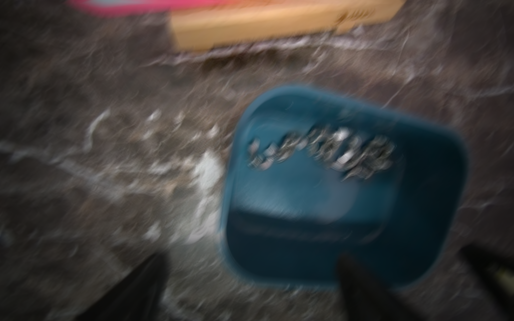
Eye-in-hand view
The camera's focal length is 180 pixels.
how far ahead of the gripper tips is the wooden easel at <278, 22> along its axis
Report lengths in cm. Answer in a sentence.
The approach-axis offset between the TCP and the wooden easel at <278, 22> is 10.3 centimeters.
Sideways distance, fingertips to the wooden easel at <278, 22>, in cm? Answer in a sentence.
The left/right gap between the gripper fingers and the wooden easel at <278, 22> measures 2.1 centimeters to the right.
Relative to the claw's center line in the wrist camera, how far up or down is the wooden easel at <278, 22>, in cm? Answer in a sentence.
In the wrist view, the vertical jog that puts the tool tip in line with the wooden easel at <278, 22> is 11.4 centimeters up.
